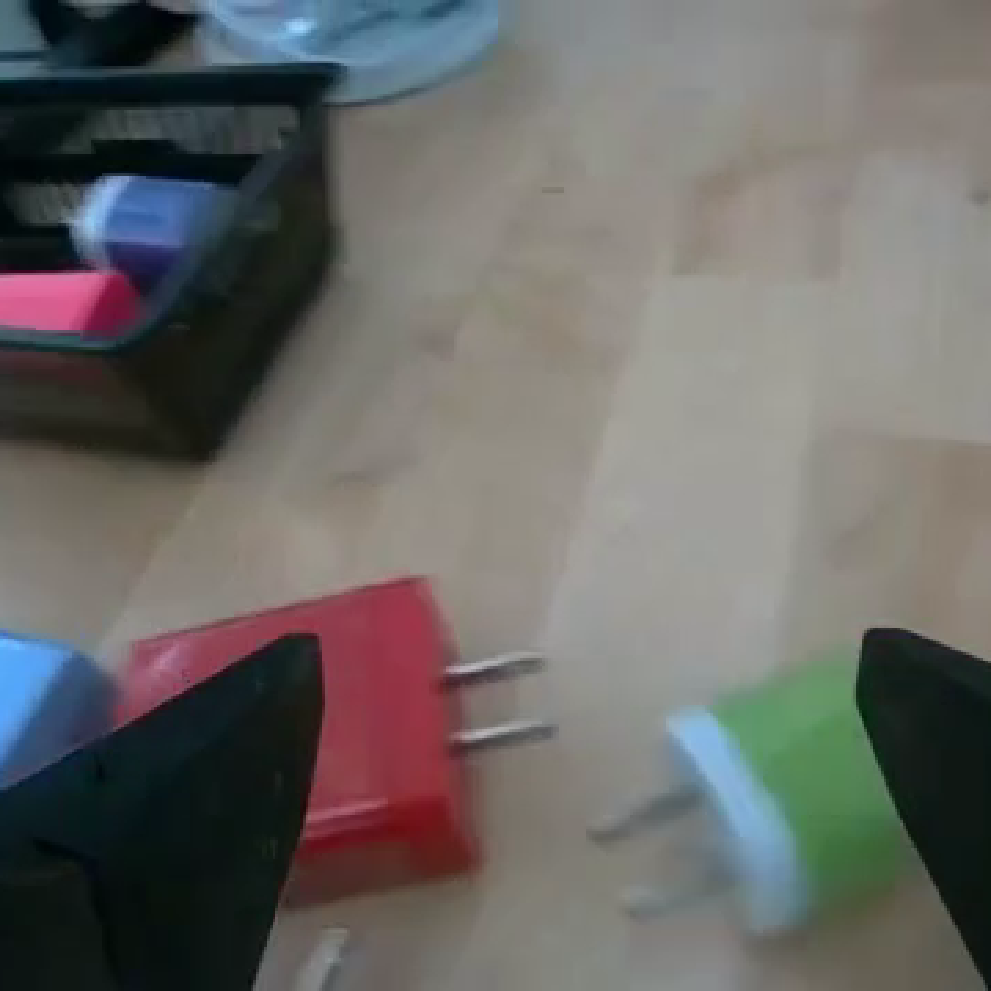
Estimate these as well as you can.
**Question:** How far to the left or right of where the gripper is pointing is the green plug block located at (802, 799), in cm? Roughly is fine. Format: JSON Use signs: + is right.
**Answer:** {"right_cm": 3}

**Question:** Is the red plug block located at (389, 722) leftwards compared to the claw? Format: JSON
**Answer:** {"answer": true}

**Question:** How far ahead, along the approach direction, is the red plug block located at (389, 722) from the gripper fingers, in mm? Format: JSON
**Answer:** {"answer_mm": 24}

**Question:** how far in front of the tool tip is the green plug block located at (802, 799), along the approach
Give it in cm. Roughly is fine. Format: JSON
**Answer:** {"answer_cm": 1}

